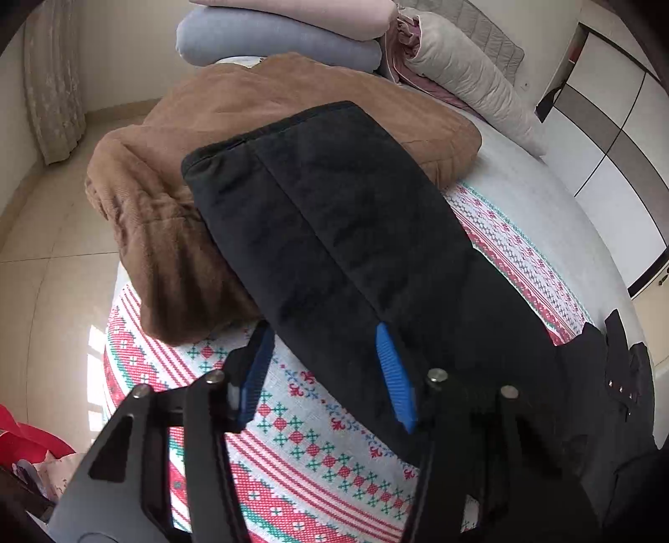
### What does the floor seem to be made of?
Glossy tiles

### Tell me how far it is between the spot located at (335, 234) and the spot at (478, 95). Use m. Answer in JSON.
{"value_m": 1.141}

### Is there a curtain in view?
Yes, at the upper left.

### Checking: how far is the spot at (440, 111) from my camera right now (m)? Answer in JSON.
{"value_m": 0.390}

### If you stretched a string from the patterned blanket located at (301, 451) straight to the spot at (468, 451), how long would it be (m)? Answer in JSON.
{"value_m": 0.102}

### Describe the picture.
A gripper with blue pads reaches over a bed with a patterned cover, where black clothing and a brown fabric item lie near folded bedding, with a white and grey wardrobe behind.

